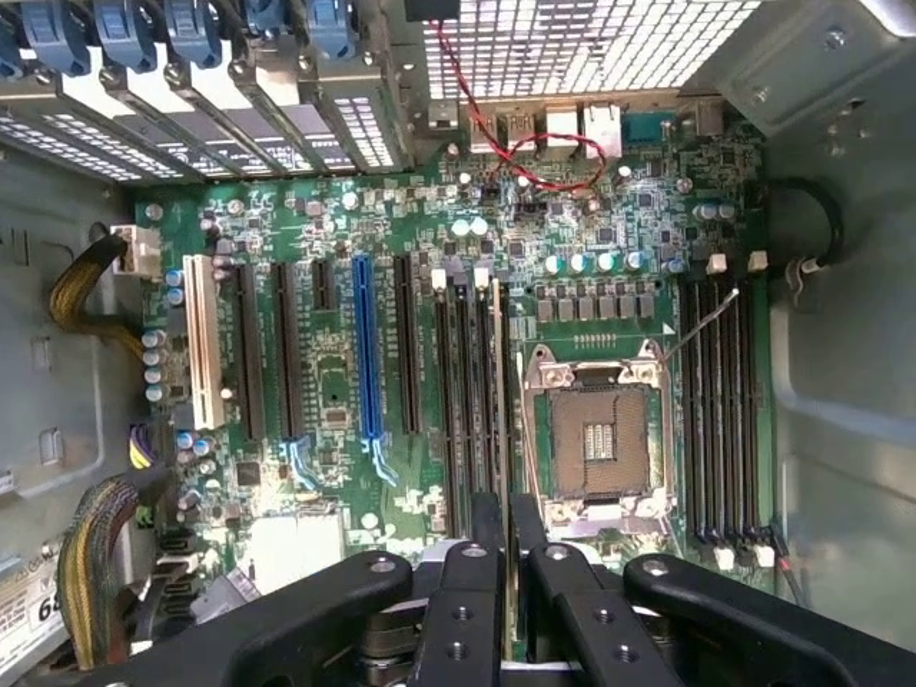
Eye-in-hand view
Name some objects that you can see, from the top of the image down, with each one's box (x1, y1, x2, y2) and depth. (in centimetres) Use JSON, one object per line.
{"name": "blue plastic clip", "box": [20, 0, 90, 76], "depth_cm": 16.1}
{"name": "blue plastic clip", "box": [165, 0, 222, 69], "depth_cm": 15.9}
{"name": "blue plastic clip", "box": [93, 0, 157, 73], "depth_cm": 16.0}
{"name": "blue plastic clip", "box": [303, 0, 356, 60], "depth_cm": 16.3}
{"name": "red wire", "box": [434, 21, 610, 192], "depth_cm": 25.7}
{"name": "green motherboard", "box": [136, 122, 773, 593], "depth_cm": 28.8}
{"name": "black and yellow cable bundle", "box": [49, 235, 143, 358], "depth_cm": 21.8}
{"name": "black memory slot", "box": [394, 255, 421, 434], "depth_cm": 28.1}
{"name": "blue expansion slot", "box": [352, 255, 398, 487], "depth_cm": 28.4}
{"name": "white expansion slot", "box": [183, 255, 225, 429], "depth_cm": 27.0}
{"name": "black memory slot", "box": [312, 259, 336, 311], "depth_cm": 28.0}
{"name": "black memory slot", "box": [272, 263, 305, 439], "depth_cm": 28.1}
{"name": "black memory slot", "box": [235, 265, 266, 441], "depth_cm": 28.0}
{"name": "black memory slot", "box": [736, 282, 761, 534], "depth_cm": 28.6}
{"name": "black memory slot", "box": [718, 282, 743, 541], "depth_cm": 28.6}
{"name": "black memory slot", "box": [680, 283, 706, 537], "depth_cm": 28.9}
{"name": "black memory slot", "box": [477, 291, 497, 491], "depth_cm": 28.3}
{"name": "black memory slot", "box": [435, 292, 464, 537], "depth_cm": 28.6}

